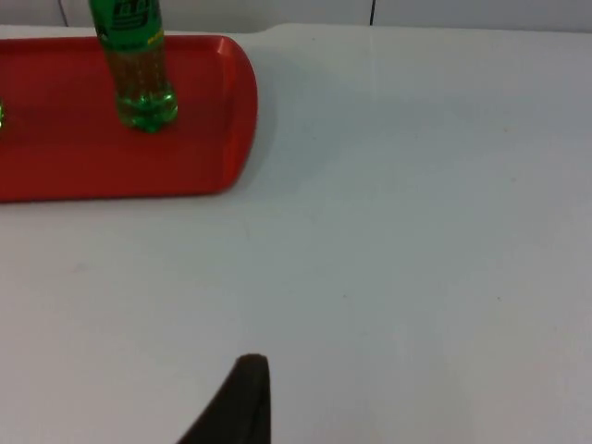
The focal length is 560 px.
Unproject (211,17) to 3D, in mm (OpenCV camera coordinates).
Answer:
(-107, -285, 731)

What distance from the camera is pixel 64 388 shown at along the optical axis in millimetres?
407

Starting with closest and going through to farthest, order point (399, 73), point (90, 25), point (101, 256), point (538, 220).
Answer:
point (101, 256) < point (538, 220) < point (399, 73) < point (90, 25)

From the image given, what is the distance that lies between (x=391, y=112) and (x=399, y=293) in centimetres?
23.8

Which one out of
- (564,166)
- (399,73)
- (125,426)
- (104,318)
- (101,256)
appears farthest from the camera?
(399,73)

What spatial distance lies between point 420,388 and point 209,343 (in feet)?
0.525

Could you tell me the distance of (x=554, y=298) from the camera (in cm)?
46.3

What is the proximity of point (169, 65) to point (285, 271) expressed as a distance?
0.326 metres

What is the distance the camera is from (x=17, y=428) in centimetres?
38.9

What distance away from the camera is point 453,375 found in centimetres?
41.8

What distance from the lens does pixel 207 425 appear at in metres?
0.085

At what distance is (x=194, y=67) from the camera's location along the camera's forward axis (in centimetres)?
65.9

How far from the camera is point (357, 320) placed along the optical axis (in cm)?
44.7

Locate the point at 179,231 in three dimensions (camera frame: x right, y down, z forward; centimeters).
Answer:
(-10.2, -0.6, 50.2)

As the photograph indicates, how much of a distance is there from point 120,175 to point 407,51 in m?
0.378

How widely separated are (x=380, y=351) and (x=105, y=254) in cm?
24.4

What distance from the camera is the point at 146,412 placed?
39.7cm

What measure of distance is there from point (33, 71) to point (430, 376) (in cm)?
54.2

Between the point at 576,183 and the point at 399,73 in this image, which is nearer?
the point at 576,183

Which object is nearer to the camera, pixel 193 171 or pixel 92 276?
pixel 92 276

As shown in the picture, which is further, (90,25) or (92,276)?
(90,25)

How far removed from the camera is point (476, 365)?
423mm

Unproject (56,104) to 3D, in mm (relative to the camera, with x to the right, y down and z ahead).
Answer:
(-255, -144, 609)
